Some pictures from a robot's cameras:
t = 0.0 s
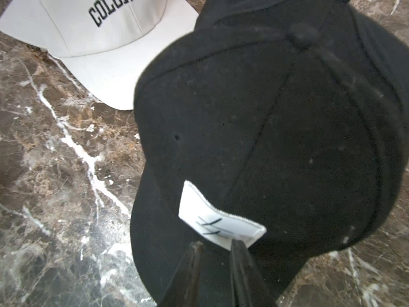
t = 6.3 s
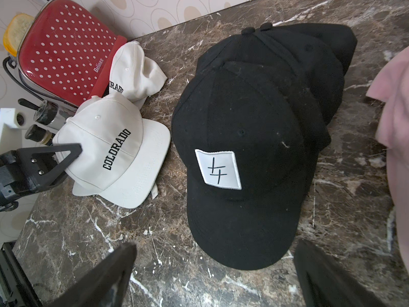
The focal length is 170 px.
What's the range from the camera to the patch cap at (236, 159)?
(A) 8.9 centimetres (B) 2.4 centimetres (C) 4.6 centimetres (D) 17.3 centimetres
D
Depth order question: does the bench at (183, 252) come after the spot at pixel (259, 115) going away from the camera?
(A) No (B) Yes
B
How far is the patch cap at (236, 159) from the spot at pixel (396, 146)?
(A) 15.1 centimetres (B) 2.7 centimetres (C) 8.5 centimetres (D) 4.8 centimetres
A
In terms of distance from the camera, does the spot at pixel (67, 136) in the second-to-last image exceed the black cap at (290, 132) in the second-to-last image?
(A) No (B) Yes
B
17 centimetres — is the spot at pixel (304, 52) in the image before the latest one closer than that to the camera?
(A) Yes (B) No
A
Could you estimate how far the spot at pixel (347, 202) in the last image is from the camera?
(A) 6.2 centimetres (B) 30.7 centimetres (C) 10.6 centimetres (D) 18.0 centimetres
D
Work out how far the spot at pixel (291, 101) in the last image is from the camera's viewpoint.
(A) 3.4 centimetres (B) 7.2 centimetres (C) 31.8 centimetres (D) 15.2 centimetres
D
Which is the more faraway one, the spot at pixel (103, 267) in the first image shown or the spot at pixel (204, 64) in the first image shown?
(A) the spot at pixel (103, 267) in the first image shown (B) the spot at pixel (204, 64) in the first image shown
A
